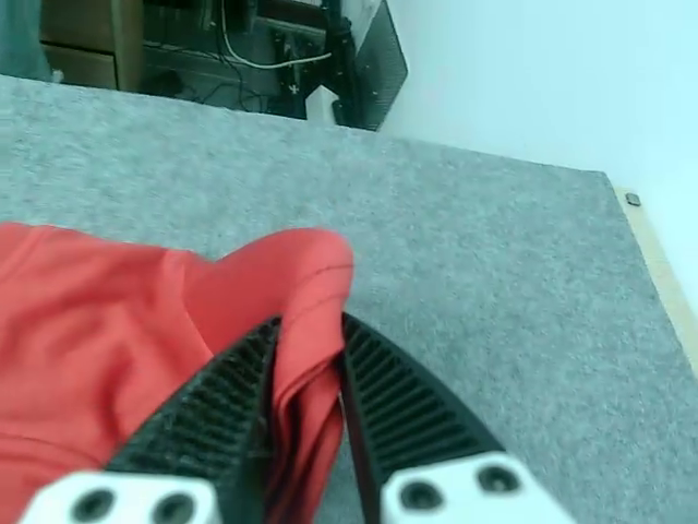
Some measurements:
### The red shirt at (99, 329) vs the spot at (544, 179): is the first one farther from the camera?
no

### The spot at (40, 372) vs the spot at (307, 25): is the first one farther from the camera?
no

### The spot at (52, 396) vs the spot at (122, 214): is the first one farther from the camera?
no

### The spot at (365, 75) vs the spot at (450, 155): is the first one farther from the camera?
yes

